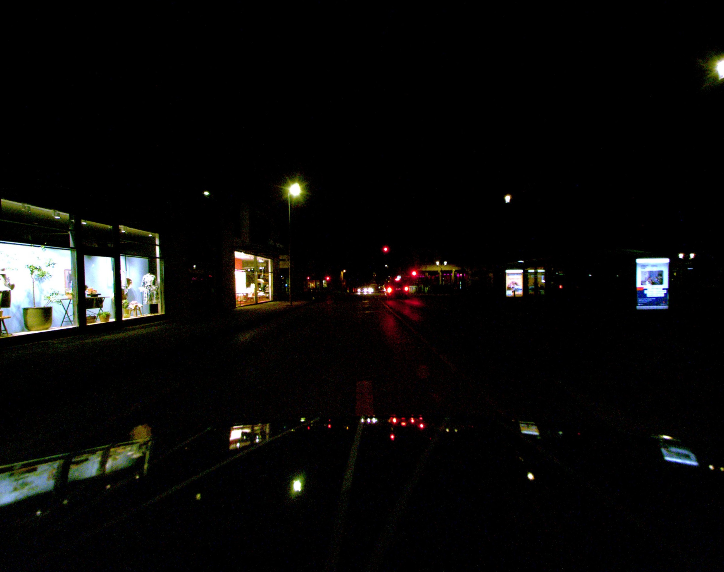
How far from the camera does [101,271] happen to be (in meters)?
8.69

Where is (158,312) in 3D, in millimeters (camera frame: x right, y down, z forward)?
(-9069, 1060, 11237)

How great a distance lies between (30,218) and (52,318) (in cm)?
299

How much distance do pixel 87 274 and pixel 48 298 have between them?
1236 mm

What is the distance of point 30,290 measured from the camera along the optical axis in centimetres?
690

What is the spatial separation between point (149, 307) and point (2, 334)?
361cm

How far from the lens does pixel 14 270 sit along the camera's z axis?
655cm

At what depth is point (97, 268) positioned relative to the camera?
8593 mm

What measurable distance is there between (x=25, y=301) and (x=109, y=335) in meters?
1.95

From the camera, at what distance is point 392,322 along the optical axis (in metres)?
10.8

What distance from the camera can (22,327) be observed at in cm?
673

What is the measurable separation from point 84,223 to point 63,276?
178 cm

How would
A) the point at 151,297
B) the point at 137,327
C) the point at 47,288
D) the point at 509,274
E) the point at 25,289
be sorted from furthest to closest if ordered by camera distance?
the point at 509,274 → the point at 151,297 → the point at 137,327 → the point at 47,288 → the point at 25,289

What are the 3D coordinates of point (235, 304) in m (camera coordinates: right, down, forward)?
(-7.81, 0.97, 15.50)

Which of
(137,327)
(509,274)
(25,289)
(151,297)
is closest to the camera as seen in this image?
(25,289)

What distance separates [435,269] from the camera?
38263 mm

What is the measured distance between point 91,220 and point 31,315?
9.73ft

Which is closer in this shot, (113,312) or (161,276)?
(113,312)

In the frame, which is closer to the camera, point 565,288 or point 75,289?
point 75,289

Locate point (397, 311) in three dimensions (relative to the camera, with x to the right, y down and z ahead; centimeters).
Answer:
(190, 129, 1438)

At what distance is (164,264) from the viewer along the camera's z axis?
10.3 meters

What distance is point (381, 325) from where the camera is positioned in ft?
32.5

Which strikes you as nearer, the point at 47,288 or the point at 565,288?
the point at 47,288
